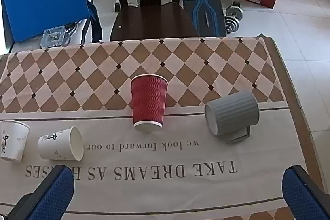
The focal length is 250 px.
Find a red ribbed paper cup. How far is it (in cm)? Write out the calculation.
Location: (148, 103)
Edge pixels: (147, 130), (149, 74)
Size in the image = √((149 - 147)² + (130 - 74)²) = 56 px
Actual size ≈ 12.5 cm
Depth = focal length · actual size / size in the image = 250 · 12.5 / 56 = 55.8 cm
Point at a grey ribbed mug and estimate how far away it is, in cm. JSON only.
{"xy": [233, 118], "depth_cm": 51.5}
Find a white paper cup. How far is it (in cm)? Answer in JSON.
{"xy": [60, 143], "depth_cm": 47.3}
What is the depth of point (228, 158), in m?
0.537
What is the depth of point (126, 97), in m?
0.621
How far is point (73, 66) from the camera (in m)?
0.673
